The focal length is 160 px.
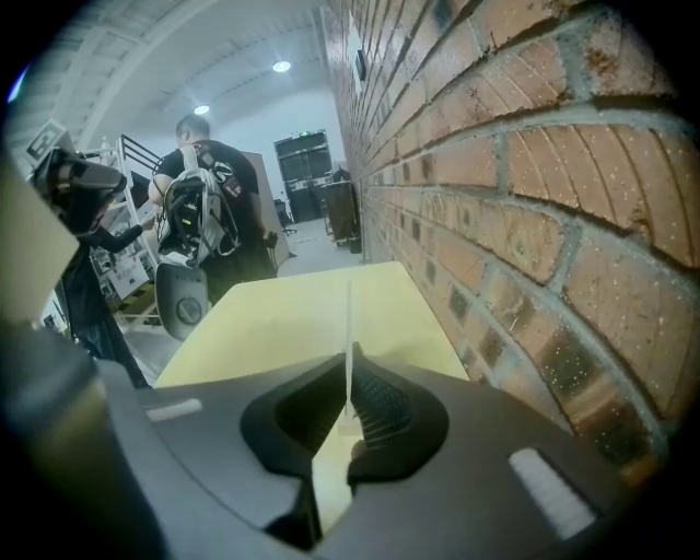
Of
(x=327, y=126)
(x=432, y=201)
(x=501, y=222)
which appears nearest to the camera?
(x=501, y=222)

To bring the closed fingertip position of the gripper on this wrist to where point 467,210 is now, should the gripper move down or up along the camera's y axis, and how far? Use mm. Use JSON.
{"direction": "up", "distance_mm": 123}

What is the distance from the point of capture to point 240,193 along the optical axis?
0.78m

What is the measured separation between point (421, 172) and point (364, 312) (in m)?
0.29

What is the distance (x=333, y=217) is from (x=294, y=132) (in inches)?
145.80

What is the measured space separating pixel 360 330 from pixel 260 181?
2.67 metres

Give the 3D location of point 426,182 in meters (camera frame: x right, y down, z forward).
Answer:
(0.126, -0.149, 0.241)

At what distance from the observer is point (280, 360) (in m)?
0.26

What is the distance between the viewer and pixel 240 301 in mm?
447

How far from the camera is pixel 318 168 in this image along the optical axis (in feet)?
14.61

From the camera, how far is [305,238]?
3.63 meters

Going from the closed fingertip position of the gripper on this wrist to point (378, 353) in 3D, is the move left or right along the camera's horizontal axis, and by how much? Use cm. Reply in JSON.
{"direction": "right", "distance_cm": 5.4}

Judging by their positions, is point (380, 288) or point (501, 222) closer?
point (501, 222)

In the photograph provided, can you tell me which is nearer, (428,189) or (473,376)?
(473,376)

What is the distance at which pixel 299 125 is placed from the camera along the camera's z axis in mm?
3720

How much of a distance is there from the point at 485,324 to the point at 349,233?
2.50m

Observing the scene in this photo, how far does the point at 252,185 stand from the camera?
0.86 metres

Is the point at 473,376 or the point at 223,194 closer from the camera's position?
the point at 473,376

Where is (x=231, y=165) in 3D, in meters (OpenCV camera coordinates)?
(-0.660, -0.591, 0.711)

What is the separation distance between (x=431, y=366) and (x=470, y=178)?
0.829ft

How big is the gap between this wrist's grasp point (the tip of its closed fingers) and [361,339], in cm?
19.3

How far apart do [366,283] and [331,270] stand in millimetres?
143

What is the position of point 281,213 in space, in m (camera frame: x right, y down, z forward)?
(-2.042, -1.736, 4.600)

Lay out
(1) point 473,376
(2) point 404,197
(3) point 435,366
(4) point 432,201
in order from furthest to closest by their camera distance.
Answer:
1. (2) point 404,197
2. (4) point 432,201
3. (3) point 435,366
4. (1) point 473,376

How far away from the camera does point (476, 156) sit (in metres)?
0.12

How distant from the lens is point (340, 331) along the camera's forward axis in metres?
0.31

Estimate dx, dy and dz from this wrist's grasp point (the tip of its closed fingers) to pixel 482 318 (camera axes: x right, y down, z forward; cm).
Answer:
(15.9, 0.1, 5.0)
